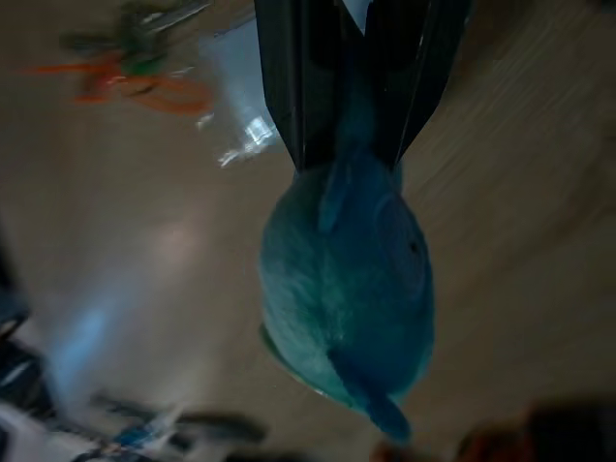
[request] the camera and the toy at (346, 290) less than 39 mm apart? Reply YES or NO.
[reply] NO
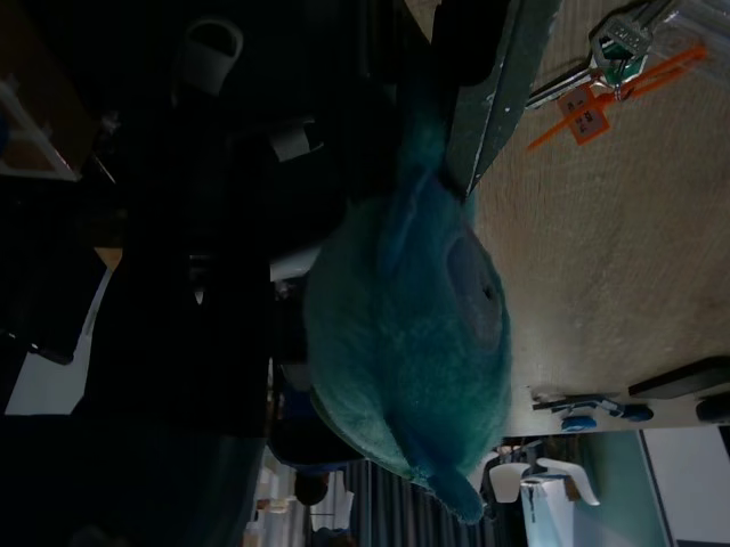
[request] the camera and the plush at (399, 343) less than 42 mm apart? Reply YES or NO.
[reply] NO
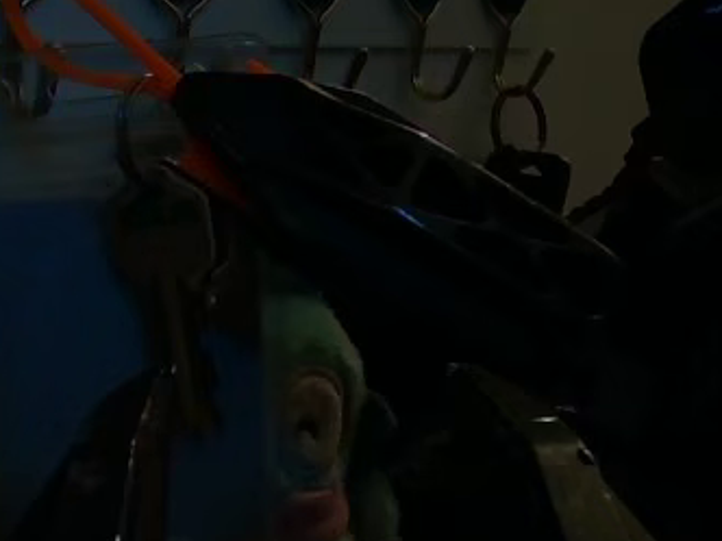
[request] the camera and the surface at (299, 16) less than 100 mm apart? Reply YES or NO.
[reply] NO
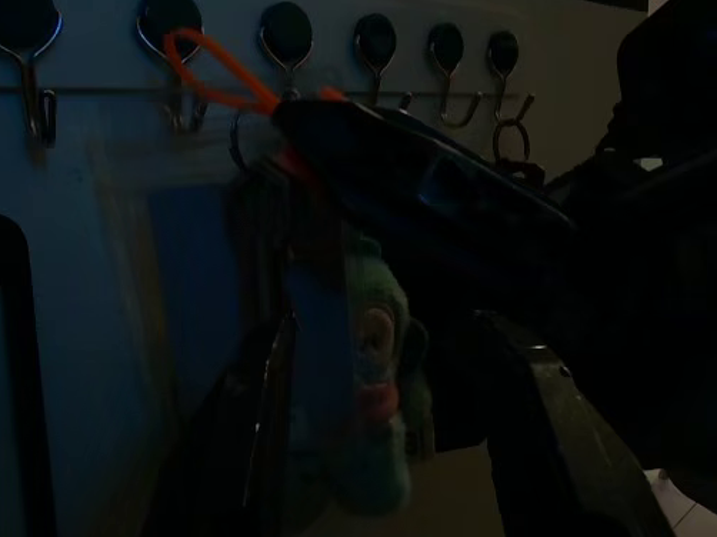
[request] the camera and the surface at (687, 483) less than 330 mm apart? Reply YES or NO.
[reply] YES
